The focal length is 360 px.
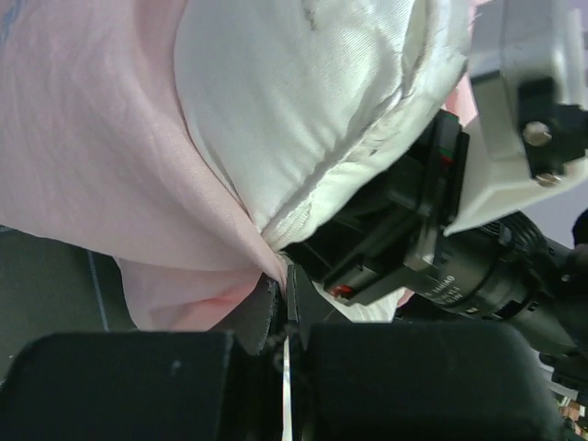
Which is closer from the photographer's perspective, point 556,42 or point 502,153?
point 556,42

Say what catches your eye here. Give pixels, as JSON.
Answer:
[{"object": "pillow", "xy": [303, 101]}]

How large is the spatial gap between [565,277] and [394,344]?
0.541 ft

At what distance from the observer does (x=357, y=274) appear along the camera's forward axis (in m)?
0.172

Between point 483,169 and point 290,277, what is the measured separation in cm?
7.9

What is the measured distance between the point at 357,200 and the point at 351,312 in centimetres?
7.2

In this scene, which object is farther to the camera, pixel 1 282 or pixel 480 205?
pixel 1 282

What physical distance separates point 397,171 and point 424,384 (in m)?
0.121

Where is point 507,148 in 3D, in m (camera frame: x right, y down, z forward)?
(0.069, -0.024, 0.115)

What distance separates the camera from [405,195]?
0.139 metres

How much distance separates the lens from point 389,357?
3.2cm

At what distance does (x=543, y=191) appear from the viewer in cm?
11.2

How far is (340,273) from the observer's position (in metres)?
0.178

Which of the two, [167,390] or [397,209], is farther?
[397,209]

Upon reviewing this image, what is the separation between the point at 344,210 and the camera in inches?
6.25

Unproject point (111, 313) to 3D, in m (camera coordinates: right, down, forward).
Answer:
(-0.153, 0.076, 0.299)

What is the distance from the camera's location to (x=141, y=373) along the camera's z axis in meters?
0.031

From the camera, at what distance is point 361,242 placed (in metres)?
0.162
